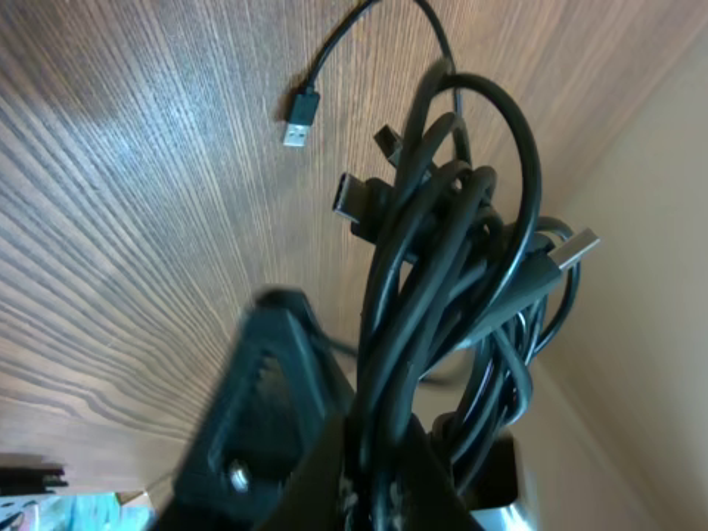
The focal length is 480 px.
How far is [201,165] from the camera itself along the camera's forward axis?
24.2cm

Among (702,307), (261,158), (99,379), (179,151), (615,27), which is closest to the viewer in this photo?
(179,151)

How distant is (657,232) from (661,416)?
34.7 cm

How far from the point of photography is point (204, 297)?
0.361 metres

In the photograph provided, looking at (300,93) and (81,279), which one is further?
(81,279)

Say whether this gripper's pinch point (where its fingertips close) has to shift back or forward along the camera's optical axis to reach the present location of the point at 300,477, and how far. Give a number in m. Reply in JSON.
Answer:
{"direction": "back", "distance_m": 0.029}

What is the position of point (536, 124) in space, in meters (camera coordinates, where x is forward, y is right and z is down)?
(0.414, 0.160, -0.124)

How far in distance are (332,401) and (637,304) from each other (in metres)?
0.666

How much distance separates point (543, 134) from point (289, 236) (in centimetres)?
26.5

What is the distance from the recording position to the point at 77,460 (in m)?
0.524

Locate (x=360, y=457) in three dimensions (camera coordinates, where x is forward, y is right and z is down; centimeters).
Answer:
(8.1, 0.1, 3.3)

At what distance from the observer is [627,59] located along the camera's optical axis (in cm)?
40.1

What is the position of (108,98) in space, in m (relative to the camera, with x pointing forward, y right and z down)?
(0.184, -0.093, -0.063)

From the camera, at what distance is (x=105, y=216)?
0.773 feet

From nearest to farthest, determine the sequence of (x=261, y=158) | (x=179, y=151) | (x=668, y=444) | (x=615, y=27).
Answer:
(x=179, y=151)
(x=261, y=158)
(x=615, y=27)
(x=668, y=444)

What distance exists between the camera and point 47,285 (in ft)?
0.839

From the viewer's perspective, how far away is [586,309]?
788mm

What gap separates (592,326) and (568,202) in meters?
0.237

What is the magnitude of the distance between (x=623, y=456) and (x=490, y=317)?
3.286ft

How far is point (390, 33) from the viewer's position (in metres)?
0.232

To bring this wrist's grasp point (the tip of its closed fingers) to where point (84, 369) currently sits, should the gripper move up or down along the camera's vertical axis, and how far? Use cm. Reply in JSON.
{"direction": "down", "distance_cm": 4.2}

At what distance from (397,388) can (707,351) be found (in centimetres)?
70.4

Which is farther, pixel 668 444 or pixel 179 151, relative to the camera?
pixel 668 444

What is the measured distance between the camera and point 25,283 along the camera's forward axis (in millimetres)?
246

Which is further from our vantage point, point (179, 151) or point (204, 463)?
point (179, 151)

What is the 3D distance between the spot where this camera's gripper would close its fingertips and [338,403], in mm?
74

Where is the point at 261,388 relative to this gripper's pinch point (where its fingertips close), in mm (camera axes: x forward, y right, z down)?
(73, -35, 9)
